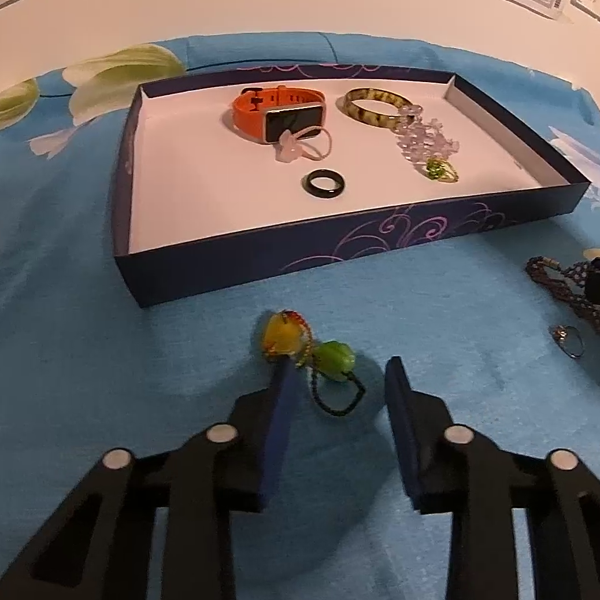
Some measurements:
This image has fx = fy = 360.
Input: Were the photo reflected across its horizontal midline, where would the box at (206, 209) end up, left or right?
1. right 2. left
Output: 2. left
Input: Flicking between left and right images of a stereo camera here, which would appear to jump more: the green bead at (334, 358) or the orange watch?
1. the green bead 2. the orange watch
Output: 1. the green bead
